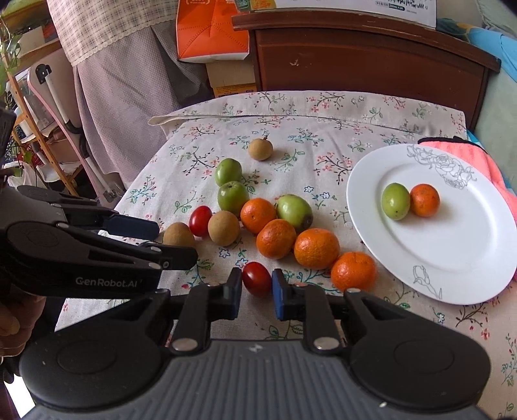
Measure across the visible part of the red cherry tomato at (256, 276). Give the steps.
True size ≈ 2.0 cm
Opposite edges: (256, 261), (256, 296)
Apparent size = 296 − 261 = 35 px
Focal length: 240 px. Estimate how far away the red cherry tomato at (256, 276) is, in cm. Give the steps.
Distance from the camera = focal length × true size / apparent size = 240 × 2.0 / 35 = 13.7 cm
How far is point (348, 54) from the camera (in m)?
0.302
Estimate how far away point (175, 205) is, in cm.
24.7
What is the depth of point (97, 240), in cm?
11.2
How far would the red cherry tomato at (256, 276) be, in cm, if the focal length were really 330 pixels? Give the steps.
Distance from the camera = focal length × true size / apparent size = 330 × 2.0 / 35 = 18.9 cm
